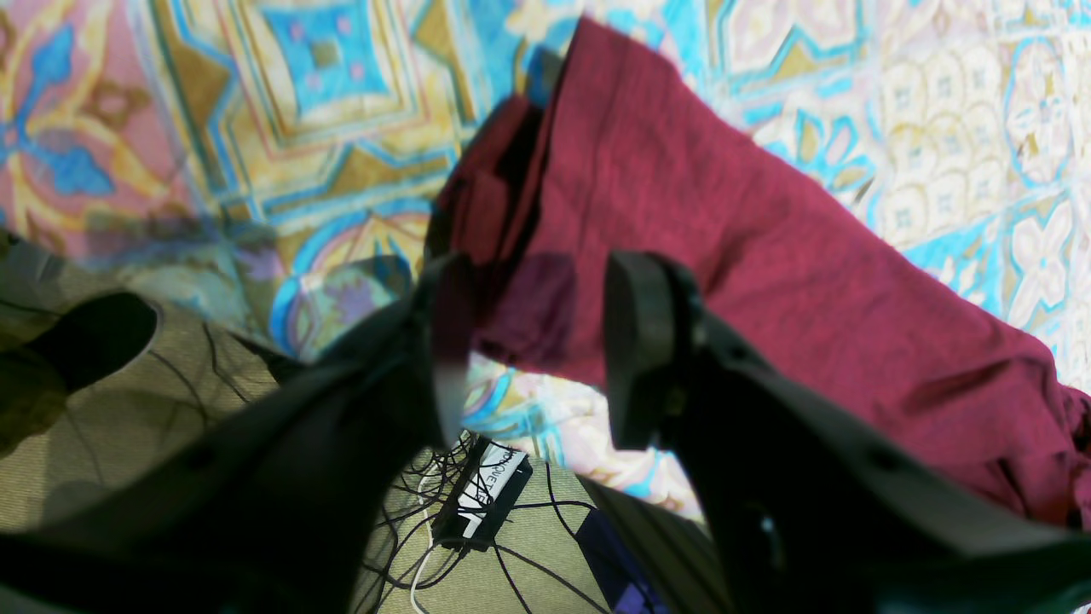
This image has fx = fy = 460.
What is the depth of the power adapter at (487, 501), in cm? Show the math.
Real size ≈ 13.1 cm
Edges: (453, 486), (508, 511)
Size in pixels = sqrt((508 - 453)^2 + (511 - 486)^2) = 60 px
Depth = focal length * real size / size in pixels = 460 * 13.1 / 60 = 100.4 cm
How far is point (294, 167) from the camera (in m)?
0.145
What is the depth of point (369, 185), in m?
0.153
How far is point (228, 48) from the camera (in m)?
0.134
